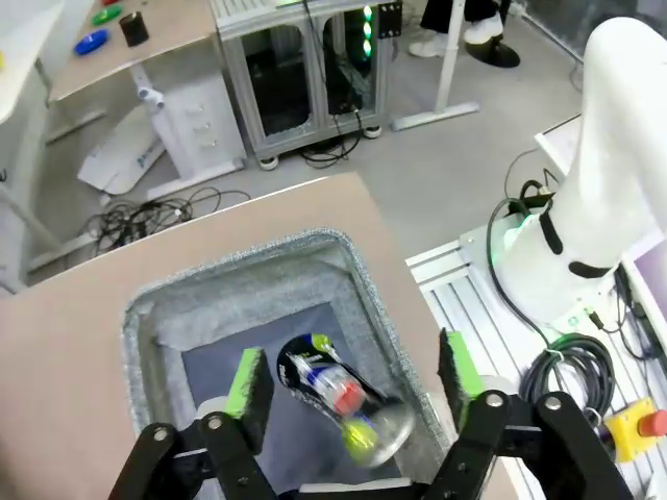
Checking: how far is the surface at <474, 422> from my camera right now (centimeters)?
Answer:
That's 9.0cm.
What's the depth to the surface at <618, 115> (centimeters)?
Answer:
24.1cm, roughly.
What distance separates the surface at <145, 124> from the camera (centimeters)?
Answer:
Roughly 173.8cm from the viewpoint.
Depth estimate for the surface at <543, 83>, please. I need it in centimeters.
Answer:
The camera is 194.5cm from the surface at <543, 83>.
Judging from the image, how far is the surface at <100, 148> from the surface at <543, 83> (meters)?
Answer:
Around 2.612m, point to point.
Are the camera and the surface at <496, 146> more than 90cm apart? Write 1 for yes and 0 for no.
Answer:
1
